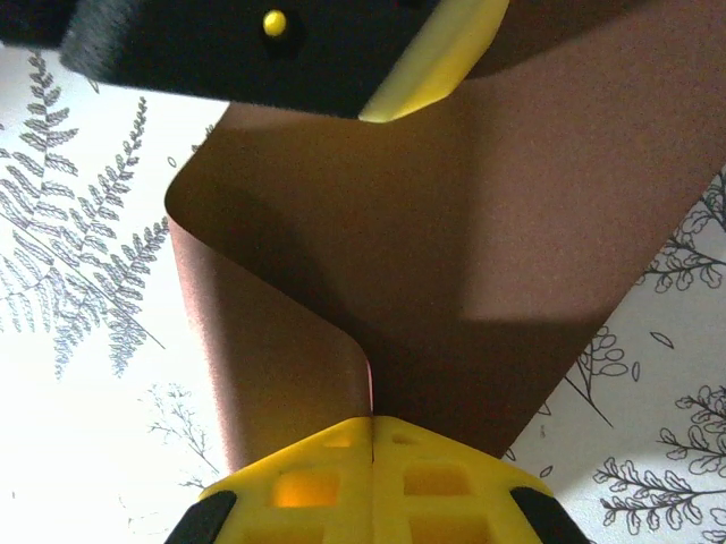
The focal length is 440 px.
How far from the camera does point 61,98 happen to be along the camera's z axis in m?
0.117

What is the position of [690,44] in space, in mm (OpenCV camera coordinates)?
(61, -43, 82)

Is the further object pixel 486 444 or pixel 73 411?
pixel 73 411

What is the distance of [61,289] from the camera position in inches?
4.64

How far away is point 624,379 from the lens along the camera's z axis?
3.48 inches

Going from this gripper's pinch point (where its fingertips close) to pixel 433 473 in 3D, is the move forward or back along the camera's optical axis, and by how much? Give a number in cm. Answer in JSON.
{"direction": "back", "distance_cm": 2.2}

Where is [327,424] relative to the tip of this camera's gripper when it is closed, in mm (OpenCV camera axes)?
(-10, -1, 6)

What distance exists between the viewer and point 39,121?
0.118m

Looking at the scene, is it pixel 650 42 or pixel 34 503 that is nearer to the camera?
pixel 650 42

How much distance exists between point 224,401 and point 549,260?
0.264ft

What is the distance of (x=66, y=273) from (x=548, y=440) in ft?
0.414

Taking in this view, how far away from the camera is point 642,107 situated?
8.5 cm

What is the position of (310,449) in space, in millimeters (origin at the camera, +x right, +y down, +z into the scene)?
(-10, 31, 76)

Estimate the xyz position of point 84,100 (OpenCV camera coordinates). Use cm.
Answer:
(-7.4, -4.5, 11.5)

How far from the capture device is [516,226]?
9.0 centimetres

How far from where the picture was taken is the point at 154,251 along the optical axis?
0.365 feet

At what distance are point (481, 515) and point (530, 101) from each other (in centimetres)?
7.5

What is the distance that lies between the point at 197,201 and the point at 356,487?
7.5cm

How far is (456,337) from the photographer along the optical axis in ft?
0.307

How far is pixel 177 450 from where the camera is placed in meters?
0.111

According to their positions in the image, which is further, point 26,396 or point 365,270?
point 26,396

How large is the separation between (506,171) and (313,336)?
5.4cm

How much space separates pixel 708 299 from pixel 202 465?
0.387 feet

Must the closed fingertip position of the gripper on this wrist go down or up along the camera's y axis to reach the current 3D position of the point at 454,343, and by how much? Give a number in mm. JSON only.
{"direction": "up", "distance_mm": 20}

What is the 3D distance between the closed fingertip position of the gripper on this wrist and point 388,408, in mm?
8
